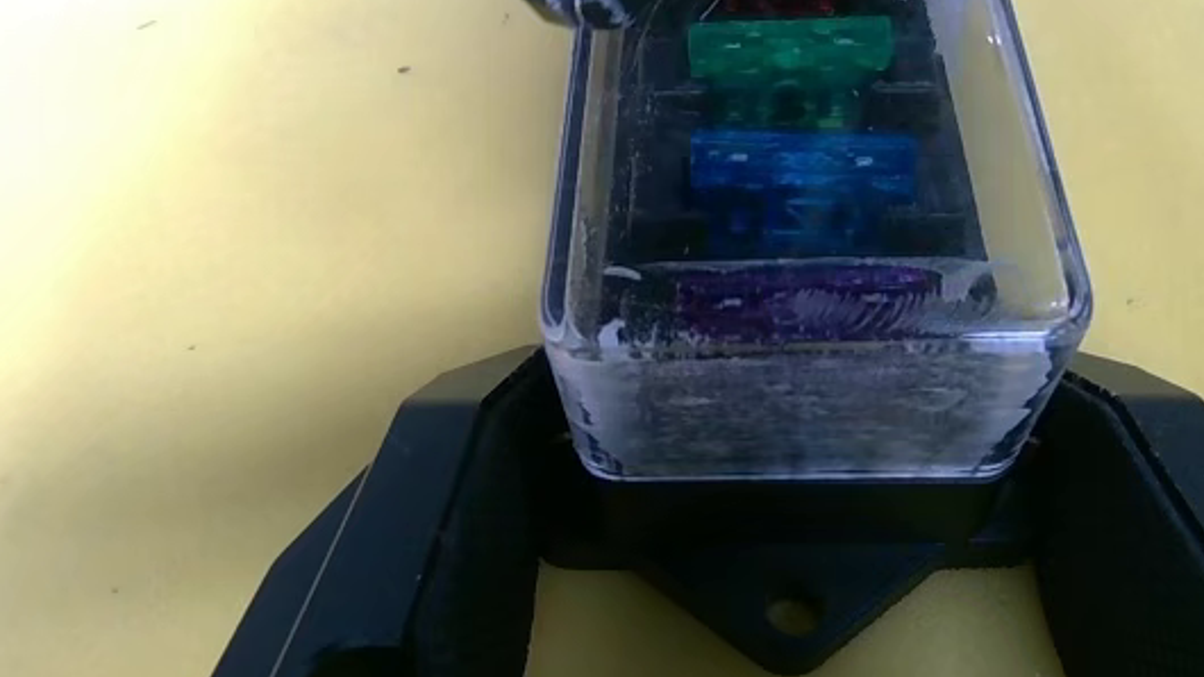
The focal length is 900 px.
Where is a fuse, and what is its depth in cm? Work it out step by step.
Pixel: (809, 53)
Edge pixels: (690, 57), (892, 50)
Size in pixels = √((892 − 690)² + (57 − 50)²) = 202 px
True size ≈ 1.9 cm
Depth = focal length × true size ÷ size in pixels = 900 × 1.9 ÷ 202 = 8.5 cm
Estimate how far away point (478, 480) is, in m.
0.068
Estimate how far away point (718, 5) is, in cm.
8.8
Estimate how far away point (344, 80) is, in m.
0.147
